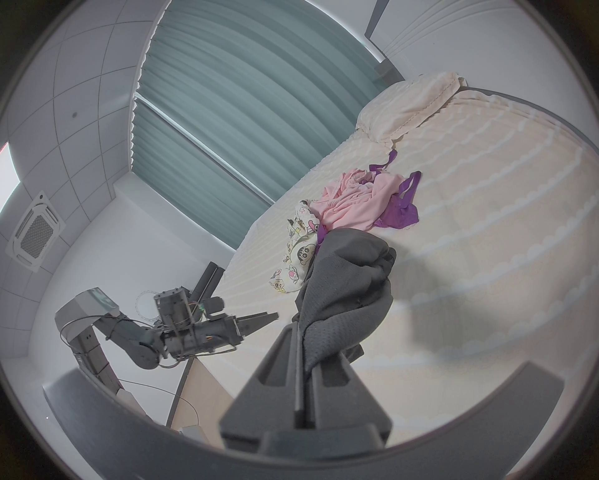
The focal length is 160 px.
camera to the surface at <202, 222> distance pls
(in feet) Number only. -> 8.8
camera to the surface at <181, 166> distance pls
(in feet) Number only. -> 6.1
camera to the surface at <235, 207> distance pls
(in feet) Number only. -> 7.4
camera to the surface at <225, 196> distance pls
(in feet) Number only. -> 7.1
